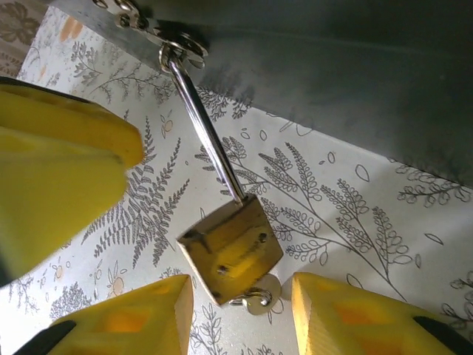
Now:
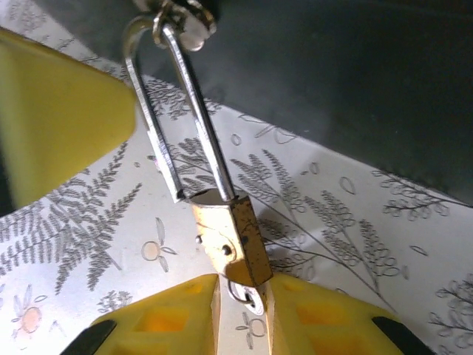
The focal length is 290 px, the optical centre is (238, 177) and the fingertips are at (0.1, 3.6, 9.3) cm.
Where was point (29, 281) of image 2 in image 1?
[117, 258]
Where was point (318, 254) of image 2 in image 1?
[331, 240]
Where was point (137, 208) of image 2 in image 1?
[186, 200]
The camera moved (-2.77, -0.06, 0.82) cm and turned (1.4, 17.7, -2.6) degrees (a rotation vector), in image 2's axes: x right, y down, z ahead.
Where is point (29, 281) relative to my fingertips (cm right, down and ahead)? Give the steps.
In image 1: (117, 258)
Lens distortion: small
With the camera's turn undone = (117, 258) rotated by (-1.4, -17.7, 2.6) degrees = (-15, 275)
Disparity in x = -15 - 29 = -44 px
Pixels from centre = -15 - 238 = -253 px
Depth = (focal length * move right - pixels from centre * move ahead) / disparity = (290 * (-2.77) - (-253) * 0.82) / (-44) = (-803.3 - (-207.46)) / (-44) = -595.84 / (-44) = 13.5 cm
Right of the camera ~ -9.9 cm
Down from the camera ~ 4.9 cm
From the fingertips = (right, down, depth) - fingertips = (-9.9, 4.9, 13.5) - (0.1, 3.6, 9.3) = (-10.0, 1.3, 4.2) cm
Would the fingertips close on that exact spot? no
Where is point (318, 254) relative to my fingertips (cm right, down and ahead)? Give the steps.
In image 1: (331, 240)
Lens distortion: small
With the camera's turn undone = (331, 240) rotated by (-1.4, -17.7, 2.6) degrees = (236, 246)
Disparity in x = 236 - 318 = -82 px
Pixels from centre = 236 - 238 = -2 px
Depth = (focal length * move right - pixels from centre * move ahead) / disparity = (290 * (-2.77) - (-2) * 0.82) / (-82) = (-803.3 - (-1.64)) / (-82) = -801.66 / (-82) = 9.8 cm
Right of the camera = (x - centre x) * depth / focal length = (318 - 238) * 9.8 / 290 = 2.7 cm
Down from the camera = (y - centre y) * depth / focal length = (254 - 177) * 9.8 / 290 = 2.6 cm
From the fingertips = (right, down, depth) - fingertips = (2.7, 2.6, 9.8) - (0.1, 3.6, 9.3) = (2.6, -1.0, 0.5) cm
Would the fingertips close on that exact spot? maybe
